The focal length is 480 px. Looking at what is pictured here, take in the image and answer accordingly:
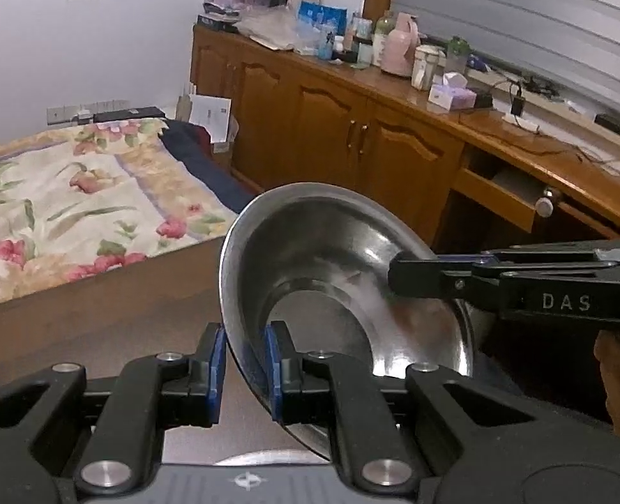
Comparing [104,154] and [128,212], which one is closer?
[128,212]

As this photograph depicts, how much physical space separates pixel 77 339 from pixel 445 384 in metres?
0.37

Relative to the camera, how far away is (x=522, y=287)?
0.18 m

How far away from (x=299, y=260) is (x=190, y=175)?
1.09 m

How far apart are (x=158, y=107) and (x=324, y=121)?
1025 mm

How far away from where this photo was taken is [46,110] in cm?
183.5

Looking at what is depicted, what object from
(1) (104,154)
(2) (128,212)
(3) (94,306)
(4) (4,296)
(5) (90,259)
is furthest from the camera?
(1) (104,154)

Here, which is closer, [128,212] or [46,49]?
[128,212]

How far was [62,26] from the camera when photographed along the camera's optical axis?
1678 millimetres

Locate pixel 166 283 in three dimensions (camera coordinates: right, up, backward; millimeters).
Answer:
(-144, -33, -467)

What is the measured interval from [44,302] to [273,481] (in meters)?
0.42

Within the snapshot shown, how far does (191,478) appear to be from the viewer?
2.40 inches

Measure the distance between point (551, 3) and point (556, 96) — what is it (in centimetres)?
33.0

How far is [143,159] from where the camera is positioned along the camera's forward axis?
127.0 cm

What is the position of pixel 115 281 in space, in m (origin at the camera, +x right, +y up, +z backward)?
(-0.194, -0.031, -0.451)

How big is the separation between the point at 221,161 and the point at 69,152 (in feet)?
3.03

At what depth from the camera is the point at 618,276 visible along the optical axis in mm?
162

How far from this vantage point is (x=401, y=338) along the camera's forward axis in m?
0.23

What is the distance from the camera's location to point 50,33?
165.9cm

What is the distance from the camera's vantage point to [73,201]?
3.406 feet

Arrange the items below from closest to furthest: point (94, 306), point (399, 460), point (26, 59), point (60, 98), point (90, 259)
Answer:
point (399, 460) → point (94, 306) → point (90, 259) → point (26, 59) → point (60, 98)

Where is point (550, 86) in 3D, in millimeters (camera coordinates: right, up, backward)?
(861, 561, -1454)
